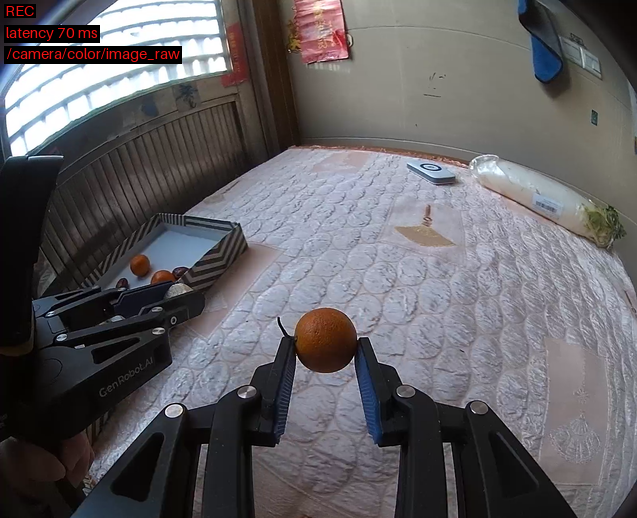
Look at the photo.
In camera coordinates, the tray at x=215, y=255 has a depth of 24.8 centimetres.
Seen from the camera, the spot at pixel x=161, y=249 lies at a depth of 33.1 centimetres.
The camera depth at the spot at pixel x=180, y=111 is 40.5 centimetres.
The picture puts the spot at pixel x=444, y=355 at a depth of 16.7 centimetres.
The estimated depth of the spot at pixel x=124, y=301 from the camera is 12.9 centimetres.
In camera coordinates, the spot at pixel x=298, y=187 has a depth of 40.9 centimetres.
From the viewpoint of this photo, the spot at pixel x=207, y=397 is 16.4 centimetres away.
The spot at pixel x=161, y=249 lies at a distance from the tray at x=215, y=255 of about 16.4 centimetres.
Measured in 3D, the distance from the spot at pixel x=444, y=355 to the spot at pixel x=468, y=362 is 2.2 centimetres.
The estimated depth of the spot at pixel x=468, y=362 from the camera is 15.8 centimetres.
